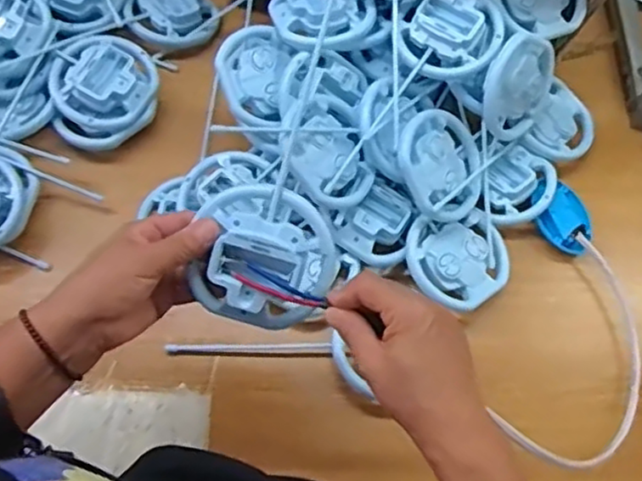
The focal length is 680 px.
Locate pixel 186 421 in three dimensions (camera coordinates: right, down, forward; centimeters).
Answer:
(-11.7, 15.8, 60.4)

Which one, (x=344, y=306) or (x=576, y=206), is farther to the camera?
(x=576, y=206)

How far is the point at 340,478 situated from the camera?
0.581 metres

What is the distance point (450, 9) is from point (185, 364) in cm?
41.1

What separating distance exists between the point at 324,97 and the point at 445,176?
134 mm

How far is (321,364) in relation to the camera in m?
0.625

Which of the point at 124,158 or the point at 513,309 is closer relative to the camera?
the point at 513,309

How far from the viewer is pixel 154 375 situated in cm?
62.0

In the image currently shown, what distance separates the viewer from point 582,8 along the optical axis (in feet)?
2.187

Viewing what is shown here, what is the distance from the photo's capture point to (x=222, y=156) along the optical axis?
652 millimetres

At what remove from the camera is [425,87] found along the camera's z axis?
0.668 m

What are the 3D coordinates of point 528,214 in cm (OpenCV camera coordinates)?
(20.4, -2.7, 65.7)

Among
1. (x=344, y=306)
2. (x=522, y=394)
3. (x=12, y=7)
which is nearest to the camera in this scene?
(x=344, y=306)

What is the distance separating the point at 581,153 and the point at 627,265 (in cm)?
12.5

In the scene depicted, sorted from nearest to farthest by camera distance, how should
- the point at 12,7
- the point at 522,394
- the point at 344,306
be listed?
1. the point at 344,306
2. the point at 522,394
3. the point at 12,7

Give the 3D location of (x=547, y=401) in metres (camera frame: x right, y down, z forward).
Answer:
(0.204, 0.144, 0.608)

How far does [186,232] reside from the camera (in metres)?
0.467

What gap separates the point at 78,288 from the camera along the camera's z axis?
0.447 m

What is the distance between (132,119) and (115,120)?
0.017m

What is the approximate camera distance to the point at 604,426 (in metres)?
0.603

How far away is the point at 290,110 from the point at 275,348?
216 millimetres

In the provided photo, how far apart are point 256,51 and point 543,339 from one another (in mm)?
385
